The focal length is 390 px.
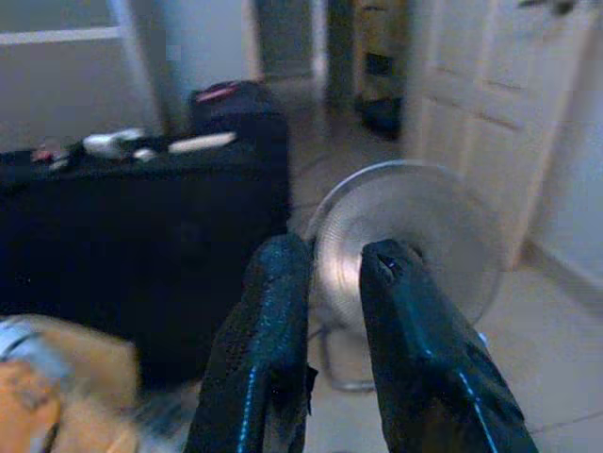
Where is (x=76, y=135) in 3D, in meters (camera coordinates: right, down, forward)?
(-0.555, -0.221, 0.933)

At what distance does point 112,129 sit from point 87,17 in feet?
0.816

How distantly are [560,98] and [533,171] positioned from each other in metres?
0.209

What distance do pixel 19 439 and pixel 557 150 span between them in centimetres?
132.1

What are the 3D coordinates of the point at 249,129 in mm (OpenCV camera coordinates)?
(-132, -230, 921)

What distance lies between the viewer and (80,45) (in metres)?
0.876

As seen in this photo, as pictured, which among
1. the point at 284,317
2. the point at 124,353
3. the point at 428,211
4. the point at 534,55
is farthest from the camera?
the point at 534,55

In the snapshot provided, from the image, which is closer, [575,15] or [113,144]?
[113,144]

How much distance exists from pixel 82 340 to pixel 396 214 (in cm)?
65.2

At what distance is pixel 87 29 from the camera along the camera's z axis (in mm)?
874

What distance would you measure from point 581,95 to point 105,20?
1.217 m

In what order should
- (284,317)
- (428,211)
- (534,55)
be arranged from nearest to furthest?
(284,317), (428,211), (534,55)

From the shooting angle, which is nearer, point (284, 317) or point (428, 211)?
point (284, 317)

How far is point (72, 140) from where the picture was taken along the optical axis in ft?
3.065

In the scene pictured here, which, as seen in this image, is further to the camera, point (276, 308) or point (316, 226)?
point (316, 226)

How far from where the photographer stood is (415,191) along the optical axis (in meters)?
0.872

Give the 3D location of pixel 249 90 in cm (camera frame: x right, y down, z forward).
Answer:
(-15.7, -38.6, 109.1)

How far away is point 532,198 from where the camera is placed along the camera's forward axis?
1145 mm

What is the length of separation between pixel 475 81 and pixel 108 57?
1.103 m

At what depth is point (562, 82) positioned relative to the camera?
1000 millimetres

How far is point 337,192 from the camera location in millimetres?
884

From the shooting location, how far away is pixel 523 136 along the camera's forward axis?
1.139 metres

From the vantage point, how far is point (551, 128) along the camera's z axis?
105.1 cm
